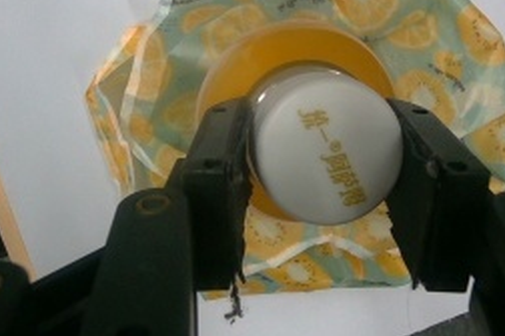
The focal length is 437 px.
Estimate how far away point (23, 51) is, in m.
0.32
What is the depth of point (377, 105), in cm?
9.1
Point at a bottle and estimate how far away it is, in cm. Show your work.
Location: (327, 144)
Opposite edges: (253, 146), (401, 146)
Size in the image = 401 - 253 = 148 px
Physical size ~ 3.1 cm
Depth = focal length * physical size / size in the image = 437 * 3.1 / 148 = 9.2 cm
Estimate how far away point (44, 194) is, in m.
0.33
